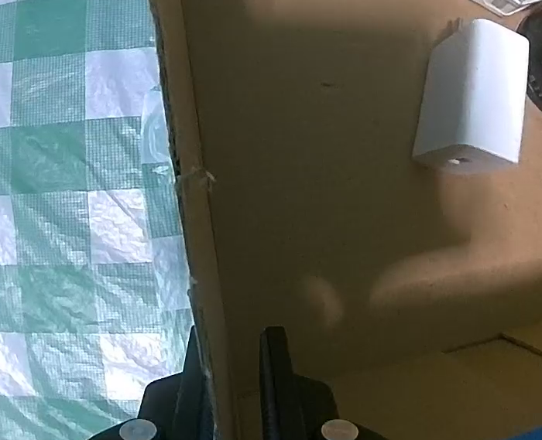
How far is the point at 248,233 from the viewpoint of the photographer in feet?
0.618

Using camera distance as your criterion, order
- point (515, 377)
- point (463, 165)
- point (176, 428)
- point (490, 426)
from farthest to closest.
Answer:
point (463, 165) > point (515, 377) > point (490, 426) > point (176, 428)

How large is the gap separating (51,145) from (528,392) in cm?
20.6

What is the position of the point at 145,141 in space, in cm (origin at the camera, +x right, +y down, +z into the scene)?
(-5.0, -3.2, 18.5)

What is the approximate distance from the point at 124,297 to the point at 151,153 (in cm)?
5.9

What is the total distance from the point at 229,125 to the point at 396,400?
0.123 metres

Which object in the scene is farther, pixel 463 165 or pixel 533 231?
pixel 533 231

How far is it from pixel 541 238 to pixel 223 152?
0.157m

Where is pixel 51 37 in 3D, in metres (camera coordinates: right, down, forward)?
(-0.094, -0.080, 0.179)

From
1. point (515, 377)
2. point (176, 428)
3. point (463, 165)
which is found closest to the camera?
point (176, 428)

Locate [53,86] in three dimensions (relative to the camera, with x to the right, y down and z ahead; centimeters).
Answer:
(-9.1, -5.7, 18.0)

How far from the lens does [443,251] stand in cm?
19.9

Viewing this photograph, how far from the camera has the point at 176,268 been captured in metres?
0.187

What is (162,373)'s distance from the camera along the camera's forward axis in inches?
7.33

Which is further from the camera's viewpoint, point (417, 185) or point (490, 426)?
point (417, 185)

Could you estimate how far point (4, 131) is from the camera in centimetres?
17.7

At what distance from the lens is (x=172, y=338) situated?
187 mm

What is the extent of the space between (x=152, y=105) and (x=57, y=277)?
81mm

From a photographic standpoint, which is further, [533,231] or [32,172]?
[533,231]

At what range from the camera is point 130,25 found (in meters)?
0.183

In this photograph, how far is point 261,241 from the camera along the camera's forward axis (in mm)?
189

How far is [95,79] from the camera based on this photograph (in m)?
0.182

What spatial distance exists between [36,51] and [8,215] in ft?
0.237
